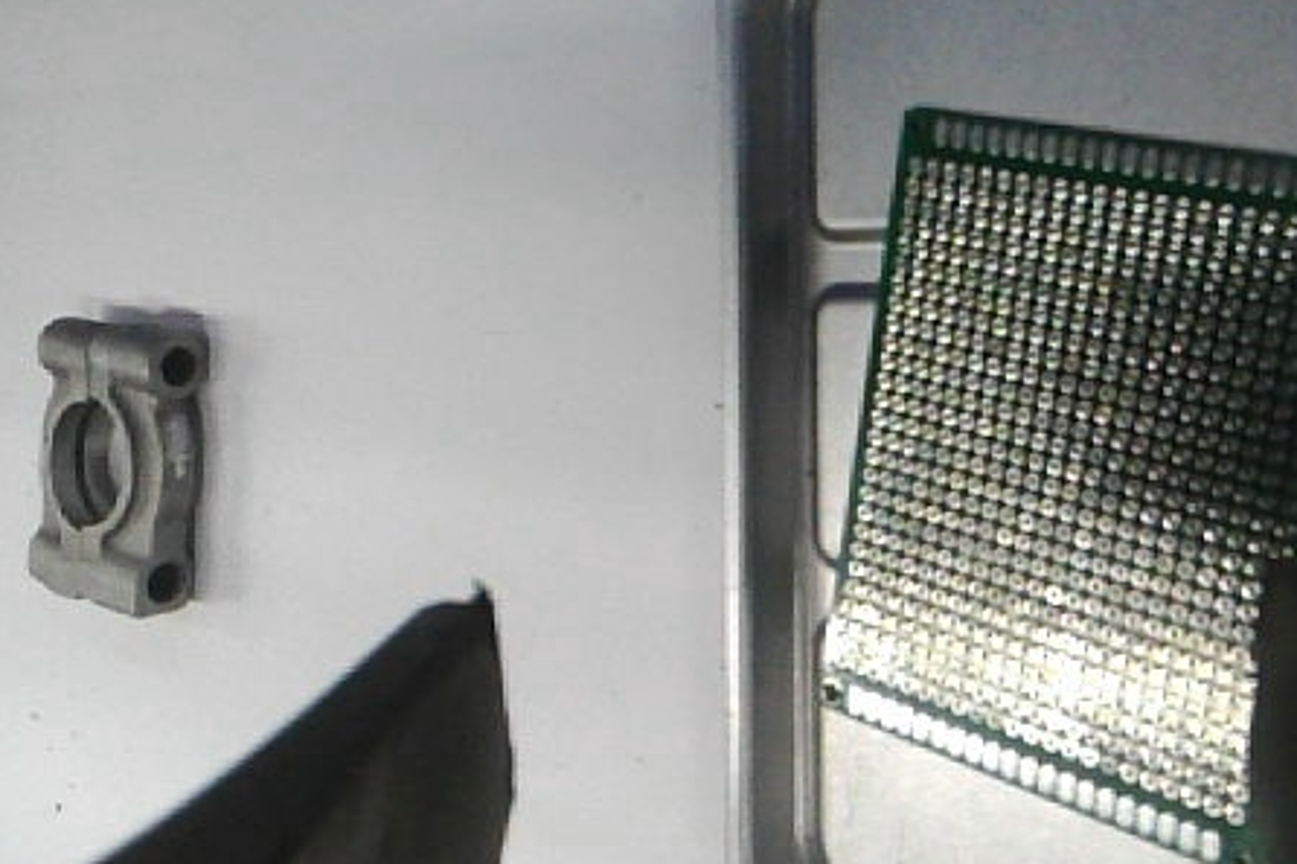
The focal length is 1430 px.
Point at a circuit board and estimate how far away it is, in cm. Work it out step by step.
Pixel: (1121, 336)
Opposite edges: (1039, 791), (1152, 140)
Apparent span = √((1152 − 1039)² + (791 − 140)²) = 661 px
True span ≈ 7.9 cm
Depth = focal length × true span / apparent span = 1430 × 7.9 / 661 = 17.1 cm
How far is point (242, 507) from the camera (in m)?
0.27
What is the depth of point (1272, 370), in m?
0.16
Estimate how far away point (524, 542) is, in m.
0.23
